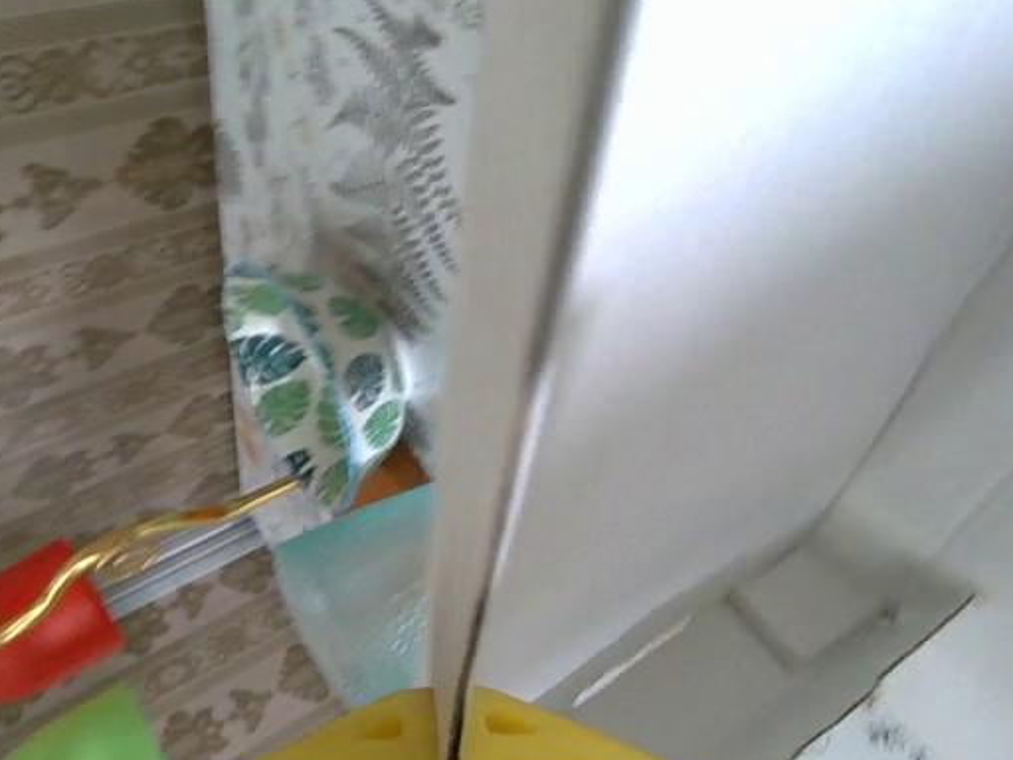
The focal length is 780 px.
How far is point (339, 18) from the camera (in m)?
0.295
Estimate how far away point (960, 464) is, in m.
0.161
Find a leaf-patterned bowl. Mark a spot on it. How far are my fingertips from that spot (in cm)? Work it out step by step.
Where the fingertips would meet: at (445, 729), depth ~ 9.3 cm
Leaf-patterned bowl: at (313, 337), depth ~ 30.9 cm
Forward = object depth - fingertip depth = 30.9 - 9.3 = 21.6 cm
Right of the fingertips ~ -5.0 cm
Down from the fingertips ~ -7.4 cm
Total distance = sqrt(forward**2 + right**2 + down**2) = sqrt(21.6**2 + (-5.0)**2 + (-7.4)**2) = 23.4 cm
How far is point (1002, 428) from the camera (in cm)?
15.3
